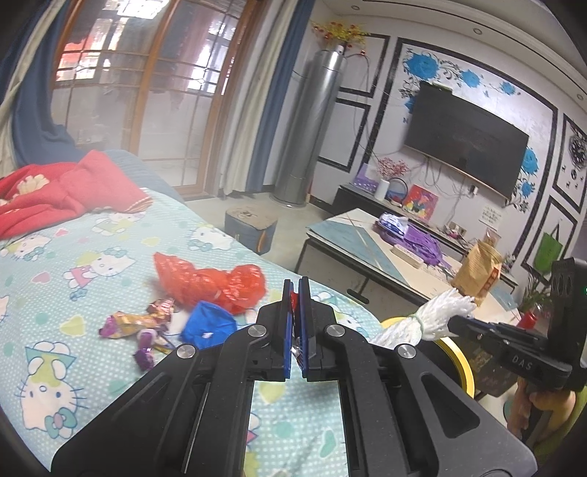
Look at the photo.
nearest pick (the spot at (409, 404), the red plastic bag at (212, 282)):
spot at (409, 404)
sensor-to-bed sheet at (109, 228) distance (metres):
0.33
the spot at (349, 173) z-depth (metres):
2.41
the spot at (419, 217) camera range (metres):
1.93
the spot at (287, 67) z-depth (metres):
1.74
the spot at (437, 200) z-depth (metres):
1.90
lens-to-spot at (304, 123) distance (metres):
2.16
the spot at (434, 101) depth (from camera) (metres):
1.62
